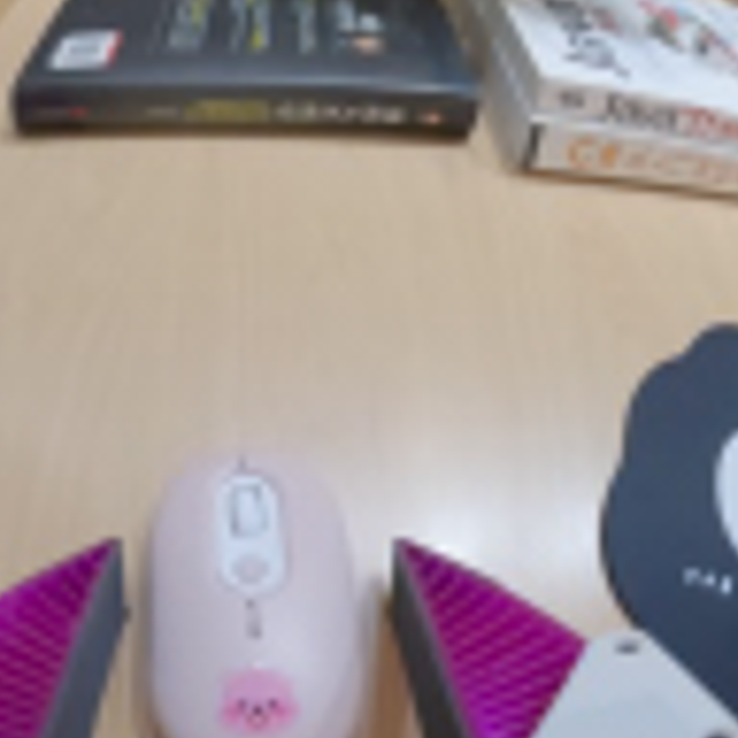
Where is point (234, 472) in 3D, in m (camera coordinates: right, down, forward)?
(-0.040, 0.032, 0.201)

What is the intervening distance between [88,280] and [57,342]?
34 mm

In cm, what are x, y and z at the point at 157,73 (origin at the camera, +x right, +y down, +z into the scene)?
(-10.4, -15.0, 30.6)

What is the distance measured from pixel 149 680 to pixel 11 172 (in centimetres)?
25.5

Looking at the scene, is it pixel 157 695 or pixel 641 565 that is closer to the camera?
pixel 157 695

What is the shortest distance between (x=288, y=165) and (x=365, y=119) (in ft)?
0.159

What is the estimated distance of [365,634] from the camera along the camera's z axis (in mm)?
201

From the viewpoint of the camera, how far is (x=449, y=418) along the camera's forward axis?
25.0 centimetres

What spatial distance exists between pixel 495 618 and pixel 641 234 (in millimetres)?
255

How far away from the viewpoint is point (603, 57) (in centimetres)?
33.0

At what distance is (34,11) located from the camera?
40.1cm

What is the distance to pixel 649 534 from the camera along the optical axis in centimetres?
22.9

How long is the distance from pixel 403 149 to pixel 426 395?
14.9 cm

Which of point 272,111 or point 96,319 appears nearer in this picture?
point 96,319

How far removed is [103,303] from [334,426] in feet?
0.352

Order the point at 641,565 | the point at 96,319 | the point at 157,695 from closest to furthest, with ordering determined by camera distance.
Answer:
the point at 157,695
the point at 641,565
the point at 96,319

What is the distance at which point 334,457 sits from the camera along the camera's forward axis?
235 millimetres

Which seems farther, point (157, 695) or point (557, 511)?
point (557, 511)

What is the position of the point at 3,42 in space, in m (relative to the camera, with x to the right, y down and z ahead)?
(-0.246, -0.223, 0.373)

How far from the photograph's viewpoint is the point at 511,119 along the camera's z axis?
0.343 meters

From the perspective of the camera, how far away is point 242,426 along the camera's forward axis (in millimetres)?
236

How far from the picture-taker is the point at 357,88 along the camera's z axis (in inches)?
12.54

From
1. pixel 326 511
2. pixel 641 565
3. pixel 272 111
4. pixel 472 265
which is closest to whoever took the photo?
pixel 326 511
